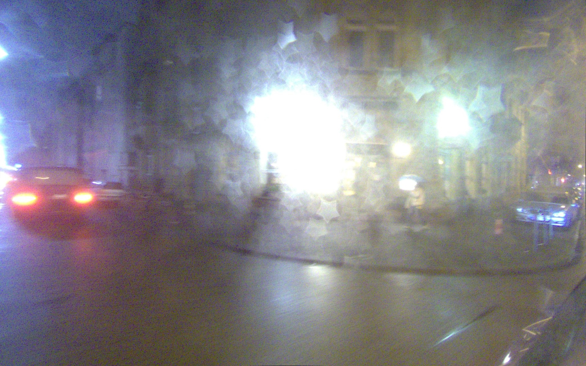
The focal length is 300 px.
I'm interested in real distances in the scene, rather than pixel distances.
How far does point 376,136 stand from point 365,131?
18.6 inches

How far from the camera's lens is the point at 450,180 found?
13799 millimetres

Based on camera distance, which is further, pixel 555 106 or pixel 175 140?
pixel 555 106

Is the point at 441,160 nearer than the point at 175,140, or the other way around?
the point at 441,160

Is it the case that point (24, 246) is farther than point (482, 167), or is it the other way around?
point (482, 167)

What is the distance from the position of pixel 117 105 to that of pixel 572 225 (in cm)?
3321

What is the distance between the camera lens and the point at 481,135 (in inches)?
625

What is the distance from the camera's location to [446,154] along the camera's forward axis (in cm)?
1353

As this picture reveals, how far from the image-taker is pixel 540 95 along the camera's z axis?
53.2 m

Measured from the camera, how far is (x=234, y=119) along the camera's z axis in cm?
1499

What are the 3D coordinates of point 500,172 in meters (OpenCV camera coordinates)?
(14.34, -0.45, 20.59)

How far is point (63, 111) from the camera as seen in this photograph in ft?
159

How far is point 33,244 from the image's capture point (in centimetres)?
699

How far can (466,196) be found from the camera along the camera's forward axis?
13984 millimetres

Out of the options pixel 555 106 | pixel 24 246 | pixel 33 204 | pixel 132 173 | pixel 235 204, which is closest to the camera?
pixel 24 246

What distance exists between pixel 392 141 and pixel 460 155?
171 inches

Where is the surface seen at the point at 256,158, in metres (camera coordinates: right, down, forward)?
(-1.50, -0.94, 13.91)

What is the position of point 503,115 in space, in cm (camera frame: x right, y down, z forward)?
(1387, -401, 1958)

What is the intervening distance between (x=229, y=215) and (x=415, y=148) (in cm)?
767

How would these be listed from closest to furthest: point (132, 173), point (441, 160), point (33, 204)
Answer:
1. point (33, 204)
2. point (441, 160)
3. point (132, 173)

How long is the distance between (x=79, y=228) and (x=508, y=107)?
2474 cm

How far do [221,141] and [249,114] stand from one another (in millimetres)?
2849

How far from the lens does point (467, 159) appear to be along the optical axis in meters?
14.4
